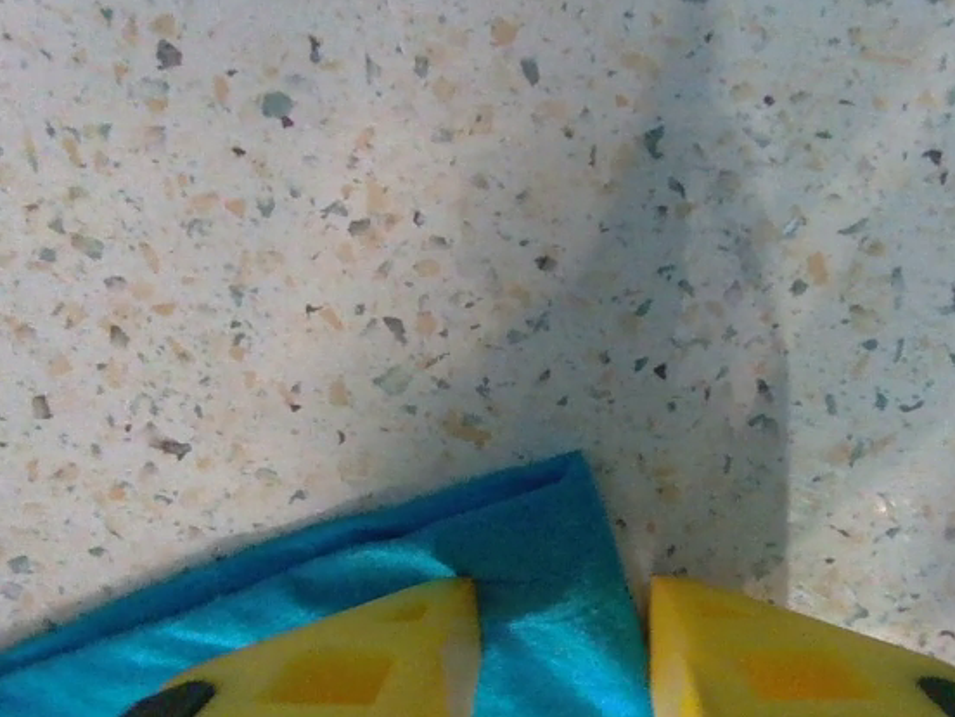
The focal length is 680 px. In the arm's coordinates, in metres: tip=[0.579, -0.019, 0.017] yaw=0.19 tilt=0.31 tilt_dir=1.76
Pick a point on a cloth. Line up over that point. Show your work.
Cloth: pixel (559, 700)
Going straight down, the gripper lands at: (559, 608)
Error right in the picture ≈ -0.001 m
Error up in the picture ≈ -0.014 m
Picture right, in the arm's axes = (cos(yaw), sin(yaw)) = (cos(0.19), sin(0.19)) = (0.982, 0.189)
Picture up, in the arm's axes = (-sin(yaw), cos(yaw)) = (-0.189, 0.982)
Move = error right · picture right + error up · picture up = -0.001 · (0.982, 0.189) + (-0.014) · (-0.189, 0.982) = (0.002, -0.014) m
Target = tip + move = (0.579, -0.019) + (0.002, -0.014) = (0.581, -0.033) m
Distance to move = √(0.002² + (-0.014)²) = 0.014 m
Lined up to begin with (within 0.02 m)? 0.014 < 0.02, so yes
